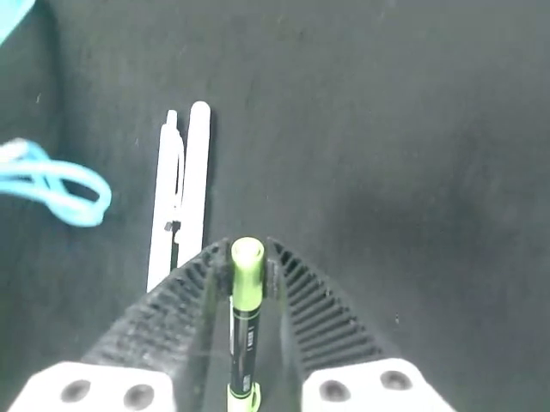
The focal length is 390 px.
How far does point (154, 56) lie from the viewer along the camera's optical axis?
24.9 cm

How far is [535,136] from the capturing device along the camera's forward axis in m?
0.256

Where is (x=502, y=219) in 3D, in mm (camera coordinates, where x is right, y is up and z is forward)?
(136, -8, 242)

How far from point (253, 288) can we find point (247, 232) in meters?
0.106

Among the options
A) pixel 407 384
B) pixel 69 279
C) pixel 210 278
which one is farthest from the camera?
pixel 69 279

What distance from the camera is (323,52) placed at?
0.257 m

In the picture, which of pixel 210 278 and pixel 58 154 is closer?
pixel 210 278

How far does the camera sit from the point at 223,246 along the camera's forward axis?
120 mm

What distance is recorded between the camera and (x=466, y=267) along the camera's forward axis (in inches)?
9.24

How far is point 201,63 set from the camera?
250mm

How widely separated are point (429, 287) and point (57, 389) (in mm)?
206

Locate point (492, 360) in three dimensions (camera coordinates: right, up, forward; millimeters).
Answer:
(121, -90, 225)

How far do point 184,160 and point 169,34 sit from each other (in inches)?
3.44

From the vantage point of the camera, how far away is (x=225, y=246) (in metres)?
0.120

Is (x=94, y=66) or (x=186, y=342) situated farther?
(x=94, y=66)

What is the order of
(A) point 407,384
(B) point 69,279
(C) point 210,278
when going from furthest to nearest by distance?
(B) point 69,279 → (C) point 210,278 → (A) point 407,384

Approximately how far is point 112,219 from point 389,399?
0.197 metres

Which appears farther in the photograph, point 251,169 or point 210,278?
point 251,169

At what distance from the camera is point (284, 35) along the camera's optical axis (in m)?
0.258

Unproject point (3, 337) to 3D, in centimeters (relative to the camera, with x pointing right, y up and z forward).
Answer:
(-15.2, -7.1, 20.8)

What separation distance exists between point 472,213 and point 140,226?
0.202 meters

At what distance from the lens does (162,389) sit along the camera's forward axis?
0.071 metres

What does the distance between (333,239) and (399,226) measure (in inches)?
1.63
